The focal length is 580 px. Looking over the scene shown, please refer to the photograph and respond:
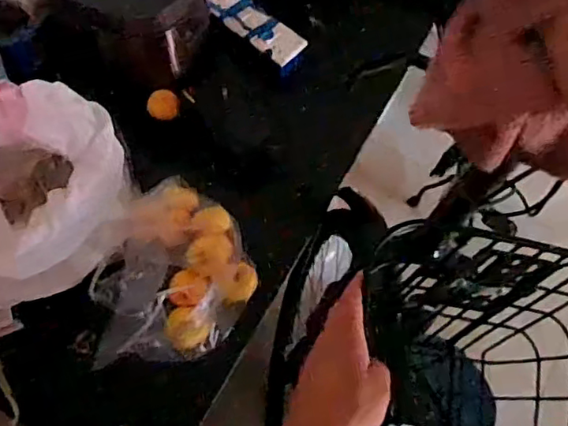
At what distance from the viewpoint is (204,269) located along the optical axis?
3.369 ft

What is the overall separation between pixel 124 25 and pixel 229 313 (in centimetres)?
70.7

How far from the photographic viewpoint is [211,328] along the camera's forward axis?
38.05 inches

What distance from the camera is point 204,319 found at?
968mm

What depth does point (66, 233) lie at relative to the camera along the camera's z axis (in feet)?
2.868

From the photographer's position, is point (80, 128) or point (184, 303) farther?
point (184, 303)

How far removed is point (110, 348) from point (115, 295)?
0.091 metres

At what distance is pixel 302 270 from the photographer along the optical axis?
1.115 metres

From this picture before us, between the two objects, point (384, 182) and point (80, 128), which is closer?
point (80, 128)

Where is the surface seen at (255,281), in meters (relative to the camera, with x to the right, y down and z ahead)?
(-0.052, 0.123, 1.050)

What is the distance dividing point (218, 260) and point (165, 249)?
95 mm

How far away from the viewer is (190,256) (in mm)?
1031

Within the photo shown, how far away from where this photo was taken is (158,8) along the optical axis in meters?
1.296

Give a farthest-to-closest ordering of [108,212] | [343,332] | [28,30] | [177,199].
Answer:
[28,30] → [177,199] → [108,212] → [343,332]

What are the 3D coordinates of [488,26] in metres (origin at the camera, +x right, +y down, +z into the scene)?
(0.108, -0.098, 0.305)

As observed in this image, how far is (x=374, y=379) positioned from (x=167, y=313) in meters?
0.611

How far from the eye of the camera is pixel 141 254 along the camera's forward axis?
1016 mm

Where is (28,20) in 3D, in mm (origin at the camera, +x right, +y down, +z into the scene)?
(-531, -400, 1205)

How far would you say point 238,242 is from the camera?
1.053m

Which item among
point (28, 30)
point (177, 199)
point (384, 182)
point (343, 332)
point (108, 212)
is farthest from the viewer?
point (384, 182)

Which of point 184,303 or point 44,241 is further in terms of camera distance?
point 184,303

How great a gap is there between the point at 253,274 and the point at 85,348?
12.58 inches

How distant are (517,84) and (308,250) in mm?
818
